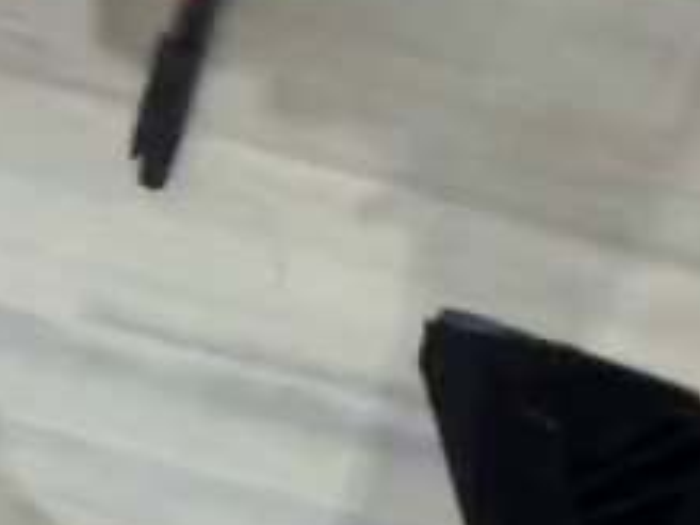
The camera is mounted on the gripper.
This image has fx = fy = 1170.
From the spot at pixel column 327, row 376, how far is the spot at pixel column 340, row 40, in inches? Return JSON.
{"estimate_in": 5}
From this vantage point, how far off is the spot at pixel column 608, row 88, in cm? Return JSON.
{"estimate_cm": 42}
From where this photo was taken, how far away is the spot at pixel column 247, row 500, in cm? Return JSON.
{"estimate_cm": 49}
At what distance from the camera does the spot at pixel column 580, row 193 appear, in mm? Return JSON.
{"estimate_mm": 434}
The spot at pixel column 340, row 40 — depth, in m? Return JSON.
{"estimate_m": 0.40}
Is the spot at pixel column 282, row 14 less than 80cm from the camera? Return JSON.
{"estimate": true}
